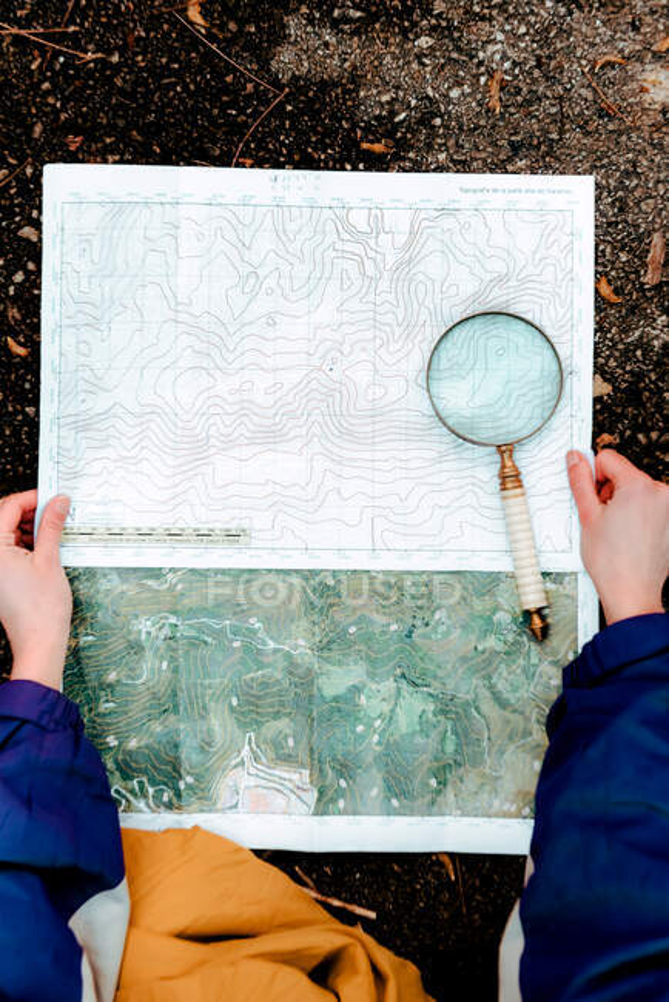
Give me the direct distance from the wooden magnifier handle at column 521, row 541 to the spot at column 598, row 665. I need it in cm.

10.4 centimeters

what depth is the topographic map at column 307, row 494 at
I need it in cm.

64.4 centimeters

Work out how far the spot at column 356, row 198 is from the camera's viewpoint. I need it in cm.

64.2 centimeters

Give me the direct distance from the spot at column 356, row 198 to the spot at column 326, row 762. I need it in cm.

43.7 centimeters

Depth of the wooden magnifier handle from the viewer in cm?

62.4 centimeters

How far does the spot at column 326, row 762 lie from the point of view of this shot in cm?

64.5 centimeters

